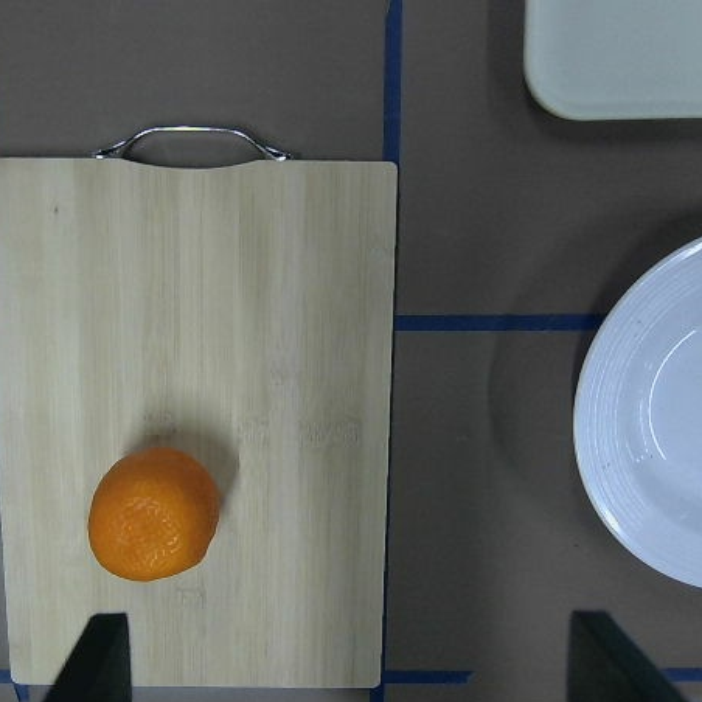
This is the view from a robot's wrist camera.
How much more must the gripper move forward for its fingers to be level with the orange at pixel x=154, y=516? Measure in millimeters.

220 millimetres

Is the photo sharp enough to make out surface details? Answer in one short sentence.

Yes, it is fairly sharp, with the board's grain and the fruit's skin texture visible.

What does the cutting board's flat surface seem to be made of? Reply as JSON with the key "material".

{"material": "wood or bamboo"}

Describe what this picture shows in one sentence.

An orange citrus fruit sits on a light cutting board with a metal handle, beside a round white dish and the corner of a pale rounded item, on a dark surface marked with blue tape, with dark gripper fingers at the bottom edge.

